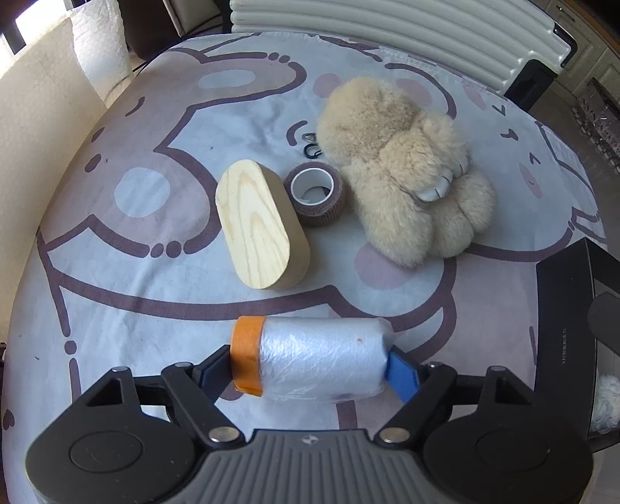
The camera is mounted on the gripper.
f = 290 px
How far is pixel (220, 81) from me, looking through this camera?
About 252 mm.
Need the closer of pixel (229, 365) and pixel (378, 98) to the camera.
Pixel (229, 365).
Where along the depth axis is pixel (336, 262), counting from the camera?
About 200 mm.
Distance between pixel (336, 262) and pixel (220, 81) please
About 245 mm.
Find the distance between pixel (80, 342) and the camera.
About 171 mm.
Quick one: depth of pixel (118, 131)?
About 230 mm.
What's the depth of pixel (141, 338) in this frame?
About 176 mm.
